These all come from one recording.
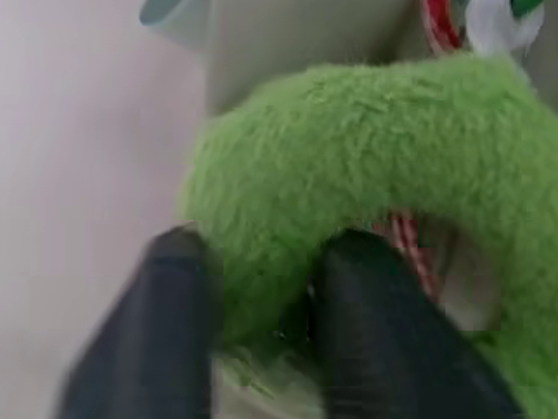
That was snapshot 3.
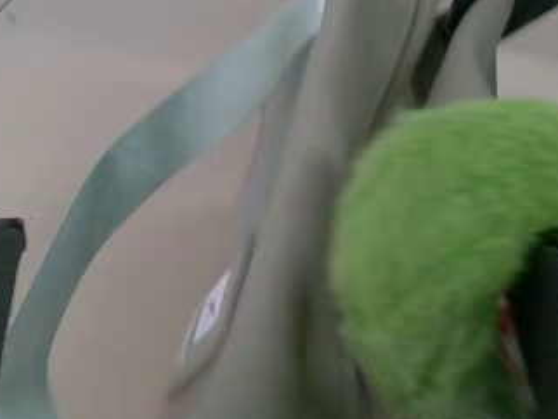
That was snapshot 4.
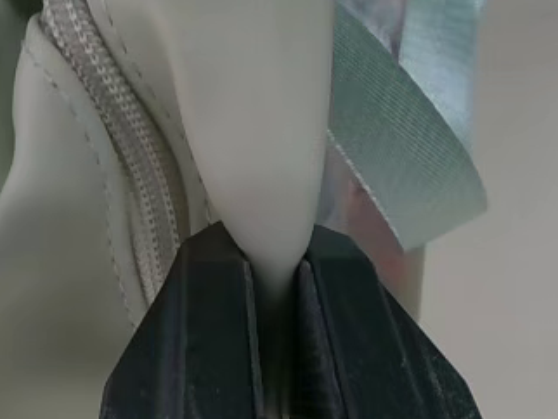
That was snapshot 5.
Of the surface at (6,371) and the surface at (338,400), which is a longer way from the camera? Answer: The surface at (6,371)
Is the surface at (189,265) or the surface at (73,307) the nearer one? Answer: The surface at (189,265)
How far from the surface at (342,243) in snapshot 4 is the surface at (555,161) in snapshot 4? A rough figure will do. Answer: 3 cm
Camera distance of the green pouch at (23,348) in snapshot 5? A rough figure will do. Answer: 10 cm
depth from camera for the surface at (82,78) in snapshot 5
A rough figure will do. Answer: 9 cm
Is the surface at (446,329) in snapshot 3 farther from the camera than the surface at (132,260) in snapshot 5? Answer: Nope
